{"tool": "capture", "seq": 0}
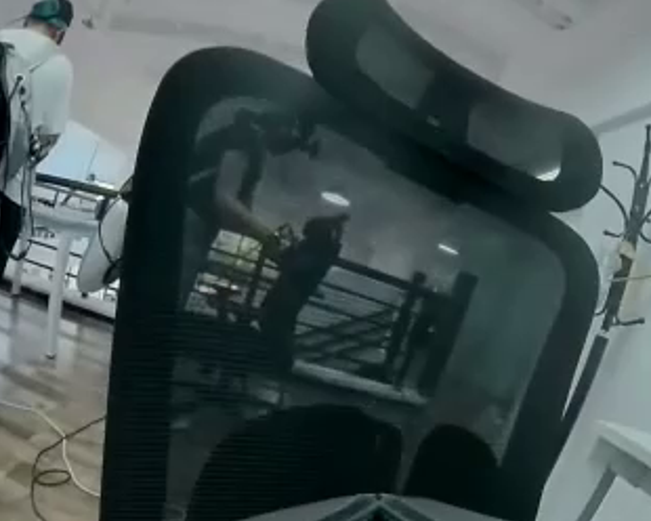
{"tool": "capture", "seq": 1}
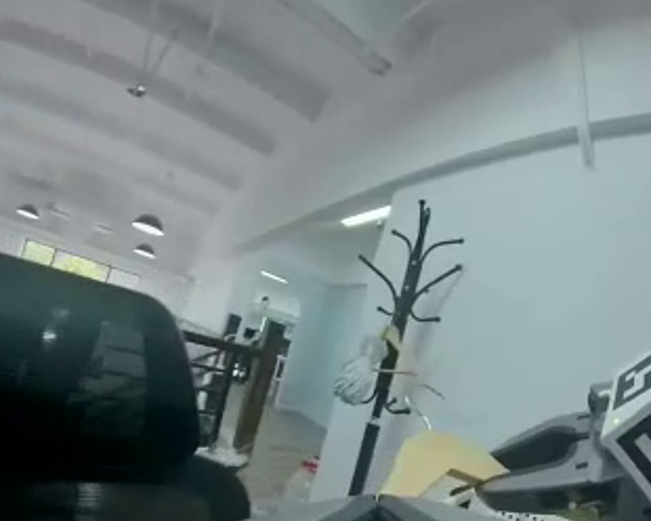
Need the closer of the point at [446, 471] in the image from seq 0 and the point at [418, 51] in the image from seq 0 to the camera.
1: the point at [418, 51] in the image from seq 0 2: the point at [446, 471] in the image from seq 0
2

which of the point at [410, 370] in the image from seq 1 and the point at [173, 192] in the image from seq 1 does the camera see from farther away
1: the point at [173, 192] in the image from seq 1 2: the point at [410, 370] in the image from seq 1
1

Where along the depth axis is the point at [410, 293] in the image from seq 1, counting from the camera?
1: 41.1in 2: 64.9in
1

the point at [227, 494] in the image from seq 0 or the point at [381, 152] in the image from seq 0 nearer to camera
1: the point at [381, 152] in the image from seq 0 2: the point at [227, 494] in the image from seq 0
2

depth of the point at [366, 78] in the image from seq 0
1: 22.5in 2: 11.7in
2

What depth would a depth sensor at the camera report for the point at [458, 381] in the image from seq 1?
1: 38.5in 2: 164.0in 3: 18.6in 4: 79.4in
1

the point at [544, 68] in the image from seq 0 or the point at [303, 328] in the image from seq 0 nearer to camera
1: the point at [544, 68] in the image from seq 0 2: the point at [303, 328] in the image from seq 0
2

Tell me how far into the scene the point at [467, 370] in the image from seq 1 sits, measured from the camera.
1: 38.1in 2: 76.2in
1

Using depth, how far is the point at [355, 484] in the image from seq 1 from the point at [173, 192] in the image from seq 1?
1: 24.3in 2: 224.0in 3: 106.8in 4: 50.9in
2

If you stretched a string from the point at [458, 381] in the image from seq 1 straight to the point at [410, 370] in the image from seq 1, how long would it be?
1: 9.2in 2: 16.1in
1

